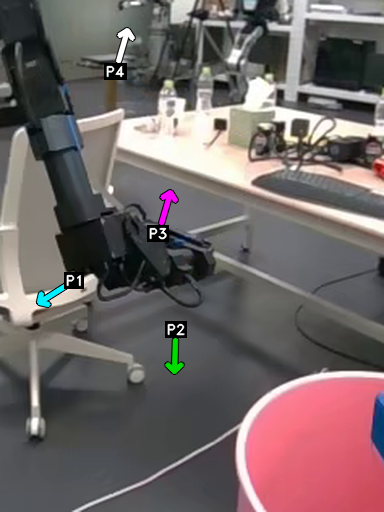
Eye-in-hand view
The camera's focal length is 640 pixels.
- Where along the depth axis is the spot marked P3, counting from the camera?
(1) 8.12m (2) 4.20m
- (2)
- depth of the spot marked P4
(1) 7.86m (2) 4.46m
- (1)
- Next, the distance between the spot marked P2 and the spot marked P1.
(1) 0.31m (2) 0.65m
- (2)
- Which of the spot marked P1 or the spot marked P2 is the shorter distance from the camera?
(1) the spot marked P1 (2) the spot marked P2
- (1)
